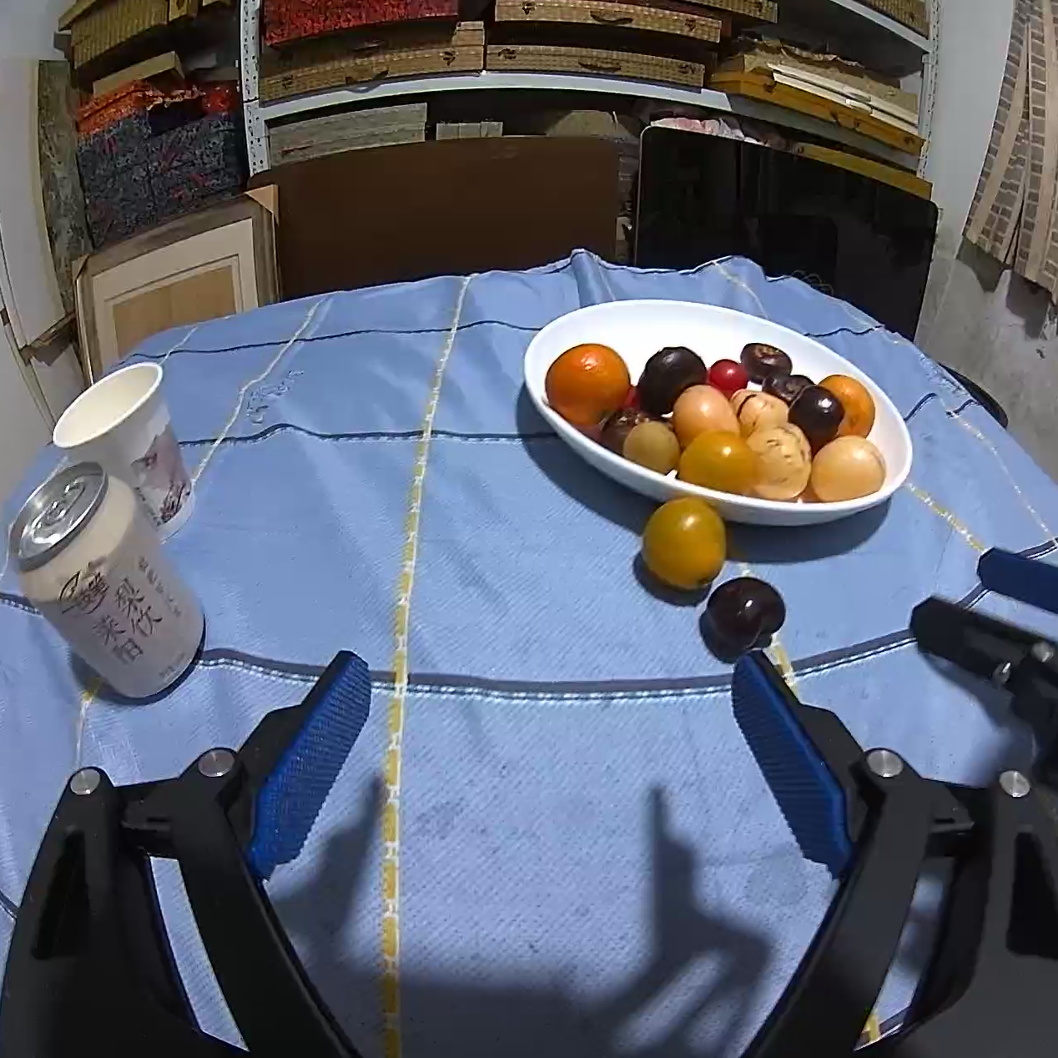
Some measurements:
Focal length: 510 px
> Seen from the camera, in which direction would pushing the orange fruit seen at (587, 381) sideways never bring it nearer to the paper cup: right or left?
Right.
> To move the view from the orange fruit seen at (587, 381) over to the paper cup, should the frame pan right or left?
Left.
